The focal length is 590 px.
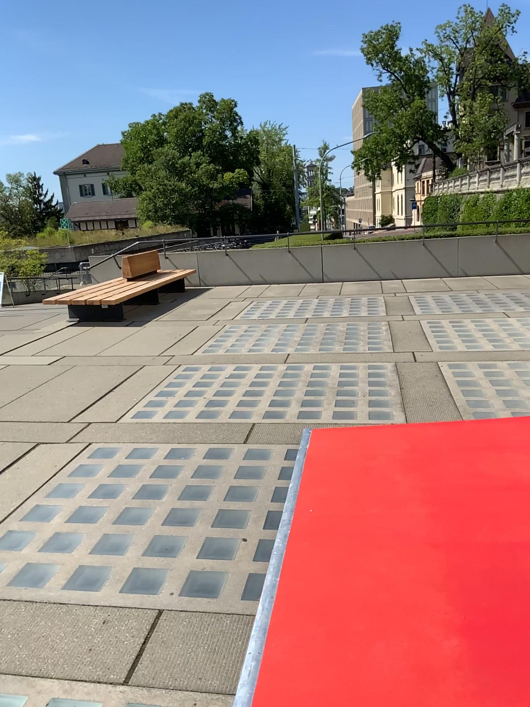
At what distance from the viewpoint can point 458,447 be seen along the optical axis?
3.46 meters

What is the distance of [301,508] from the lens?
3025mm

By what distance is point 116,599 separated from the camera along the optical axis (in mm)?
2391

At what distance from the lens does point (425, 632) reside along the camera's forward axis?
2.05 meters

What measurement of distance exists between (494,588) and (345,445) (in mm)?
1625

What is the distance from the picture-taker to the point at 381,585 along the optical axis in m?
2.32

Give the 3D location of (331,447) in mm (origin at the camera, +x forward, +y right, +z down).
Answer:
(3768, 433, 652)

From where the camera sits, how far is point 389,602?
2217mm

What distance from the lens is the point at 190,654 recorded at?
213cm

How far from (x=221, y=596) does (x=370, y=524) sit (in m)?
0.77

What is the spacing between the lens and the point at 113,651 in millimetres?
2191

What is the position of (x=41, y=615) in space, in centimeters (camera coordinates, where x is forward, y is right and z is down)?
(235, -89, 108)

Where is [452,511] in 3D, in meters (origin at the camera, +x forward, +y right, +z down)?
(2.78, 0.89, 0.78)

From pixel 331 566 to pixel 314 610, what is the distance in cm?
28

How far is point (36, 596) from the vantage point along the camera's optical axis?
2.42m
